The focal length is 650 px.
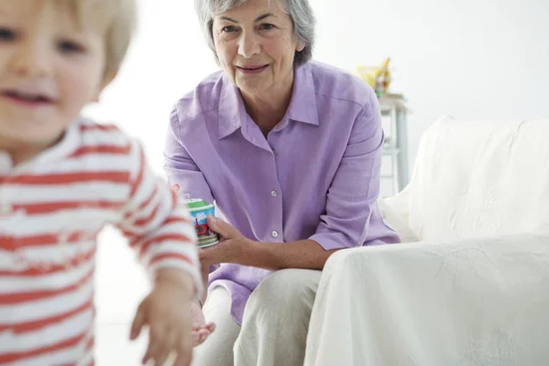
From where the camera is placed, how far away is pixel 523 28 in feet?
12.4

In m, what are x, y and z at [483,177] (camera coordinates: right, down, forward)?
(0.55, -0.01, 1.71)

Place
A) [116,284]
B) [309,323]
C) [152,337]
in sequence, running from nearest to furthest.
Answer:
1. [152,337]
2. [309,323]
3. [116,284]

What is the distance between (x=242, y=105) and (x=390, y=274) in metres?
0.57

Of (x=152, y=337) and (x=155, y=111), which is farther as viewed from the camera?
(x=155, y=111)

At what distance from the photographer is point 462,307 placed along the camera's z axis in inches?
47.2

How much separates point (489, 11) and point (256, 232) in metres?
2.87

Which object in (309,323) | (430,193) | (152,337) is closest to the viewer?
(152,337)

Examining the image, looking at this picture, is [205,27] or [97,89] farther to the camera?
[205,27]

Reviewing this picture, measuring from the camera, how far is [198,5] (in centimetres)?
148

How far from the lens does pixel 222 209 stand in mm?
1526

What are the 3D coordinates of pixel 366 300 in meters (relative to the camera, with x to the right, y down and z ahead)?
(0.16, 0.20, 1.12)

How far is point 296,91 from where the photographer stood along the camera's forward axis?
151 centimetres

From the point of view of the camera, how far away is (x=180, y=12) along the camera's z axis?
3.92 meters

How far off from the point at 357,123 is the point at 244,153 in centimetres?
27

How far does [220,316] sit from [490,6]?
3.03m

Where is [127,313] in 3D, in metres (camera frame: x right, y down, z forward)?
(-0.81, 0.72, 3.62)

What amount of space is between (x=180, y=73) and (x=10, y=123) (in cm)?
345

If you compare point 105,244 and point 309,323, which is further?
point 105,244

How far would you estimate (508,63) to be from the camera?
12.4ft

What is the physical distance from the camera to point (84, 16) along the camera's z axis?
0.54 m

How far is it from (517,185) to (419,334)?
0.61 metres

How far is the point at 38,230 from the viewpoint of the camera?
1.79 ft
